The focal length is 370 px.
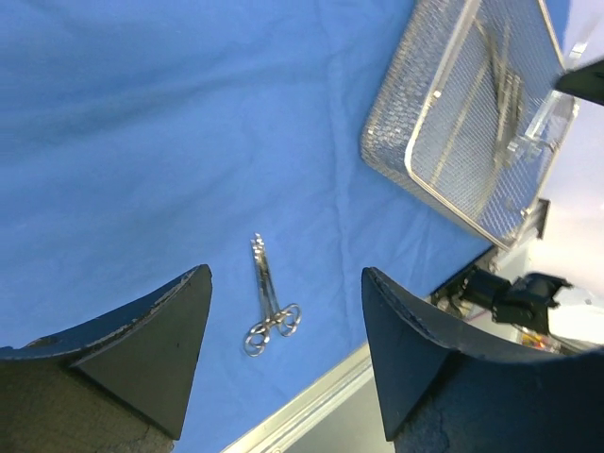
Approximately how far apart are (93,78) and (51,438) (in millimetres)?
225

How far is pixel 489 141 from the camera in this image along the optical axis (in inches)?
21.39

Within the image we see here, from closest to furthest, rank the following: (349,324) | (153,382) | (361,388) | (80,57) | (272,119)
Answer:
(153,382) → (80,57) → (272,119) → (349,324) → (361,388)

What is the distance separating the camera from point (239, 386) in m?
0.383

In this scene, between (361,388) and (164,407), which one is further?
(361,388)

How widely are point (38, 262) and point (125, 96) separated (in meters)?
0.121

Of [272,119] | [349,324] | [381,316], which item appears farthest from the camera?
[349,324]

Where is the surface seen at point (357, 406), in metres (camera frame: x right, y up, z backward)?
(0.086, -0.262, -0.552)

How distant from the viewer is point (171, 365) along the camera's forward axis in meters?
0.104

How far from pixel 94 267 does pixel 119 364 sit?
8.35 inches

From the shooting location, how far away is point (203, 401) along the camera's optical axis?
36.0 centimetres

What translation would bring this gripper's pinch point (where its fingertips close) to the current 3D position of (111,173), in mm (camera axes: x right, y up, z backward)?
(-121, 56, -97)

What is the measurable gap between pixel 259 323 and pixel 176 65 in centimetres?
24.3

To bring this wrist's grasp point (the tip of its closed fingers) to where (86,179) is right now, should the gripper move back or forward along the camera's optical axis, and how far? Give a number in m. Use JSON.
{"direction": "forward", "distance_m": 0.089}

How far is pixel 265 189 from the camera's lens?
1.077 feet

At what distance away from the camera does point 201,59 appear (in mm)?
261

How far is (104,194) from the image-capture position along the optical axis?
0.813 feet

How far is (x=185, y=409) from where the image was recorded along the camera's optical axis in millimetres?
119

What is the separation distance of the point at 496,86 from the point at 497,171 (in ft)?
0.457

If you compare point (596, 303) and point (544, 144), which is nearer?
point (596, 303)

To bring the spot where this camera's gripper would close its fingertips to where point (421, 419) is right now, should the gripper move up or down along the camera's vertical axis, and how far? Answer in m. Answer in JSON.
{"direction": "down", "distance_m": 0.023}

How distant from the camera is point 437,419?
2.72 inches

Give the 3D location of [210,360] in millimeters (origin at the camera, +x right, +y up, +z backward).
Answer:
(-84, -123, -350)

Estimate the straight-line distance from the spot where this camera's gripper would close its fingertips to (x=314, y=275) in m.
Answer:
0.257

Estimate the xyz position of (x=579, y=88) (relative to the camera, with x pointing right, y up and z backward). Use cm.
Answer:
(28.0, 14.2, -36.6)

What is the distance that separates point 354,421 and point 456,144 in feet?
1.408

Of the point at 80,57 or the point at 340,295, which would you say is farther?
the point at 340,295
